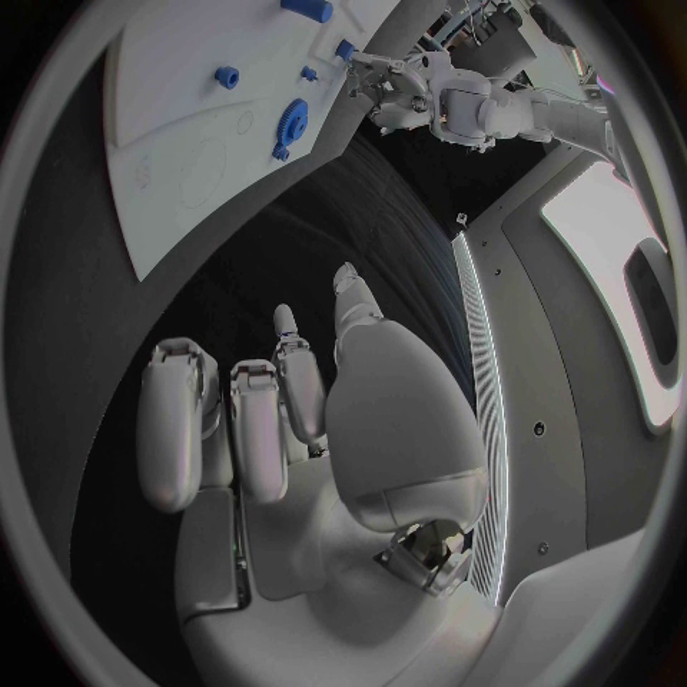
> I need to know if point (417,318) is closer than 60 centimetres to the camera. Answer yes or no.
No
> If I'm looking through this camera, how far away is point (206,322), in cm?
42.8 centimetres
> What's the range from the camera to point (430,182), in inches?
94.0 inches
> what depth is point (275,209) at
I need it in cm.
69.8 centimetres
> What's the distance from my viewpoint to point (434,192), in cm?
246.2 centimetres
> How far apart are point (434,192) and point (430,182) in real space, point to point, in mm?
149 millimetres
